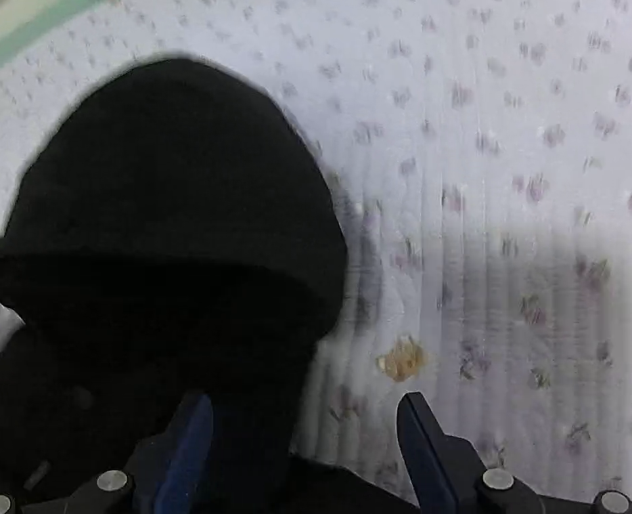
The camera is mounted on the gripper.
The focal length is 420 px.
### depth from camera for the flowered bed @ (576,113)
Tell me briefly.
I'd estimate 0.191 m.

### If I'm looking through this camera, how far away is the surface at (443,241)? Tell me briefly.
I'd say 0.193 m.

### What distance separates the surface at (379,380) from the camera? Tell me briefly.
Close to 0.179 m.

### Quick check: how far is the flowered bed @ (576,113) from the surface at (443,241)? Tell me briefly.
Somewhere around 0.114 m.

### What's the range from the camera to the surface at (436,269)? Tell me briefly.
0.189 m from the camera.

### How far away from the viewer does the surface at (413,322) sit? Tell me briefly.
Its depth is about 0.184 m.

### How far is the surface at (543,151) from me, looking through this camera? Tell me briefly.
It's 0.191 m away.

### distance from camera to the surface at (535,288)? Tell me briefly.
Close to 0.169 m.

